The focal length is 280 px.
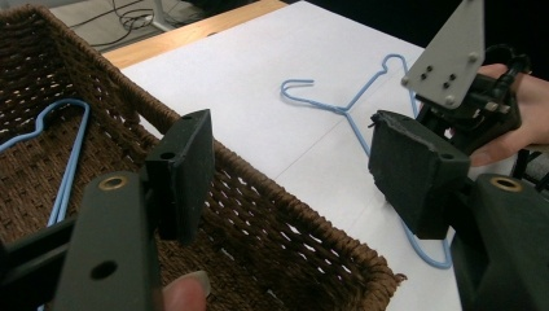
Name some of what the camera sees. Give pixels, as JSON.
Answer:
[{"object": "table hanger", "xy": [343, 108]}]

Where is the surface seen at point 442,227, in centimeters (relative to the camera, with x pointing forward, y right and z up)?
(8.4, 5.1, -2.2)

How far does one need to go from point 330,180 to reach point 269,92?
170 mm

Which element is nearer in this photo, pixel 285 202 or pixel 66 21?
pixel 285 202

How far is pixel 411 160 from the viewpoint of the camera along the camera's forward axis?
8.8 cm

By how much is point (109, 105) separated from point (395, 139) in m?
0.267

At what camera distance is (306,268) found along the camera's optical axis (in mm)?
167

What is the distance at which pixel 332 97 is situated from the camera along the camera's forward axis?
0.415 metres

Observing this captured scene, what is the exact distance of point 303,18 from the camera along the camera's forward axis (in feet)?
1.953

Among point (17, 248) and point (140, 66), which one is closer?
point (17, 248)

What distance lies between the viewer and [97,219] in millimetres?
63

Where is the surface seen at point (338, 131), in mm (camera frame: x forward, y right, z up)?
(367, 84, 31)

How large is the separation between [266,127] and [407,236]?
0.658ft

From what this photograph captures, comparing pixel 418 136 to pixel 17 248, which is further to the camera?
pixel 418 136

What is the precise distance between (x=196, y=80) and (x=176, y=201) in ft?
1.199

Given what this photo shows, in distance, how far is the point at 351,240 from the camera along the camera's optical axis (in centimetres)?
13.5

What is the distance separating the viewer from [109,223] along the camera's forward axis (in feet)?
0.202

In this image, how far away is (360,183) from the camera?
1.023 feet
